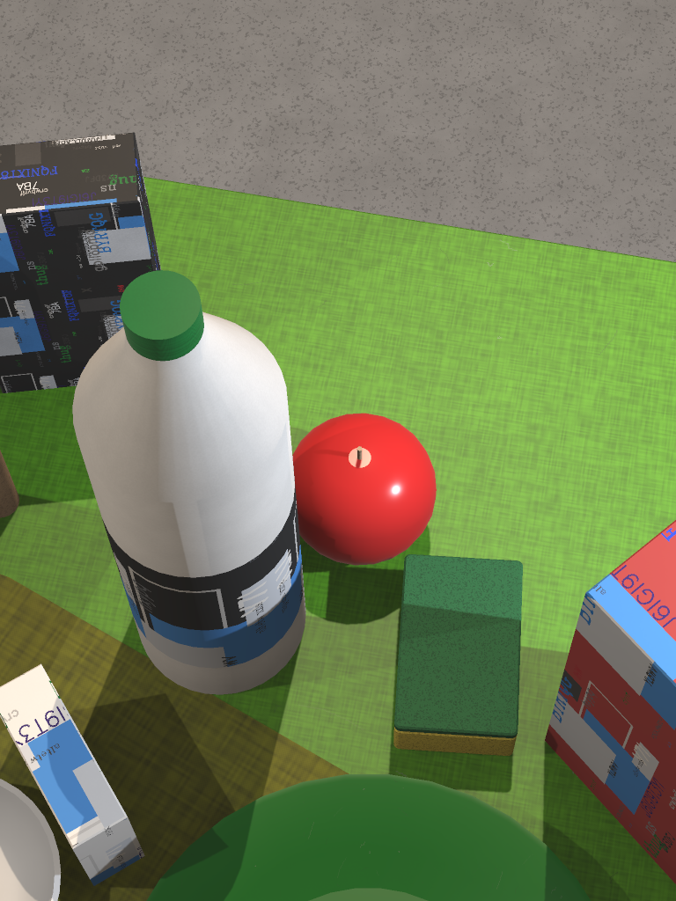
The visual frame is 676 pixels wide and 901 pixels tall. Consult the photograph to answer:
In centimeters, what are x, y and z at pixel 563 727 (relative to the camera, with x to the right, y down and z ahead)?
(10.9, 13.3, 87.9)

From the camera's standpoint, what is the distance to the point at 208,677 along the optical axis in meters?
0.910

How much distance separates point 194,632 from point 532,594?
0.197m

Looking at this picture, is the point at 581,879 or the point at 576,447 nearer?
the point at 581,879

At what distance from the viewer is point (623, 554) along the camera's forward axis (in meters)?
0.965

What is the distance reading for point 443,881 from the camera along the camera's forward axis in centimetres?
88.0

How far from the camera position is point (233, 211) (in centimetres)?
106.7

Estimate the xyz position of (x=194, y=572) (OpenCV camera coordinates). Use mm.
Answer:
(-62, 53, 789)

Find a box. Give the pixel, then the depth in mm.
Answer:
(68, 253), 897 mm

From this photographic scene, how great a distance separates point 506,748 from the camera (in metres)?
0.903

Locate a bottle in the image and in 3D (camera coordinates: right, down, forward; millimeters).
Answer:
[195,487], at (-56, 14, 721)

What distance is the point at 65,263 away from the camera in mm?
905

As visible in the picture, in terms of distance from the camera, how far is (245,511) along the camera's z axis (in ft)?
2.470

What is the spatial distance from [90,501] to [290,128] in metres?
1.277

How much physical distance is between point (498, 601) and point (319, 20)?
1.481 meters

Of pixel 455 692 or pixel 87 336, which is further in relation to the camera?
pixel 87 336

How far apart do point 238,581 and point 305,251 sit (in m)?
0.301

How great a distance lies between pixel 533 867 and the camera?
0.871m

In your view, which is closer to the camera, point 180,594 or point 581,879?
point 180,594
